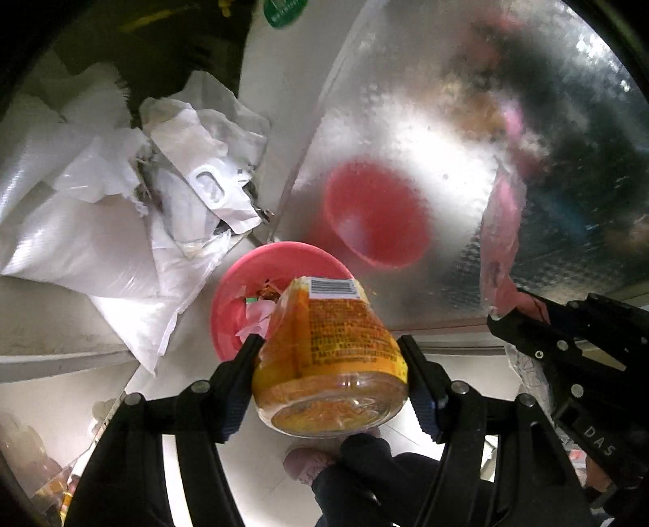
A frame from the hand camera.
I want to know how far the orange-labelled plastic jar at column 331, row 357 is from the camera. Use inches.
Around 2.9 in.
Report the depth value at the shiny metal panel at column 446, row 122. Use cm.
12.6 cm or so.
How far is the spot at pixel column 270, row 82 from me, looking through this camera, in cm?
Roughly 17.5 cm.
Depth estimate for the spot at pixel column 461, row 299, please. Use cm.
Around 25.6 cm.
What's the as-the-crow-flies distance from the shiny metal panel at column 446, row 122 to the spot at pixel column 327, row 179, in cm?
I get 14.3 cm.
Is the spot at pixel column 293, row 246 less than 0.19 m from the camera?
No
